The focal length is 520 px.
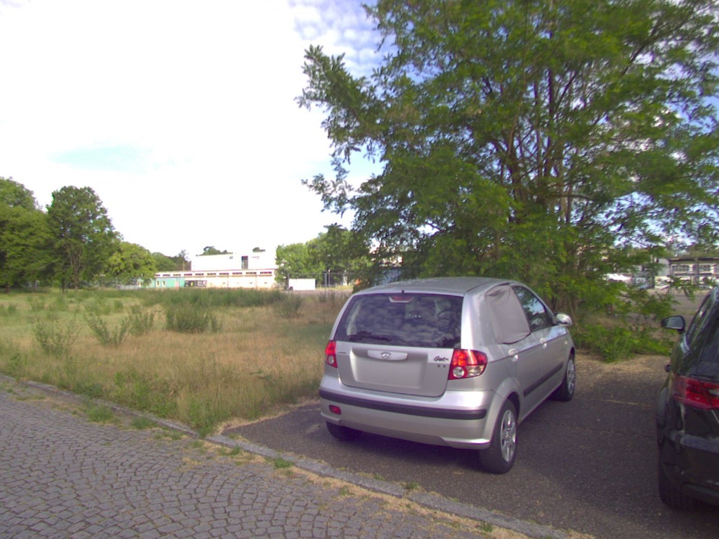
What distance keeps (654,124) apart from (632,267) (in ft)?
23.0

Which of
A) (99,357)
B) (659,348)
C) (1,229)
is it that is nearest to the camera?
(659,348)

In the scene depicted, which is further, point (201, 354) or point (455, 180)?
point (201, 354)

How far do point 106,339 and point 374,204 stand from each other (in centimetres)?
682

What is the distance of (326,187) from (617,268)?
29.4 feet

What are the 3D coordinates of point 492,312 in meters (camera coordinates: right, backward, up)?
(1.02, -4.15, -0.32)

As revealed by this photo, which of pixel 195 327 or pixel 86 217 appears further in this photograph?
pixel 86 217

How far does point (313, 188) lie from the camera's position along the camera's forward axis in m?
11.6

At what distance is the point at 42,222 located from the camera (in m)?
58.0

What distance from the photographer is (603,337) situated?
9099mm

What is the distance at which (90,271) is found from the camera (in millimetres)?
51798

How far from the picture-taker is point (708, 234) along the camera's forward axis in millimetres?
10333

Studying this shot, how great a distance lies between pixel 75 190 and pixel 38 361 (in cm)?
5044

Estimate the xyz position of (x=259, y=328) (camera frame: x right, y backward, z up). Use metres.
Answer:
(-2.85, -14.50, -1.65)

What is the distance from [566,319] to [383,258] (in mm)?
3885

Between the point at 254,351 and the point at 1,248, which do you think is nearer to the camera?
the point at 254,351

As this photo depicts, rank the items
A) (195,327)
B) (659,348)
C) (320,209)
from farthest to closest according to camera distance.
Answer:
(195,327), (320,209), (659,348)

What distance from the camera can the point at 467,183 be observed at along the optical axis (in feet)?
26.8

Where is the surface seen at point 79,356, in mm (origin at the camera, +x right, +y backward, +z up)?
(-5247, -9208, -1595)

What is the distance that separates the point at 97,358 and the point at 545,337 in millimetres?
7922

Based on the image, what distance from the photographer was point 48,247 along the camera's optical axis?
174ft

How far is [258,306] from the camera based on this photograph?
22.5 metres

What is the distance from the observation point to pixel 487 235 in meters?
7.89
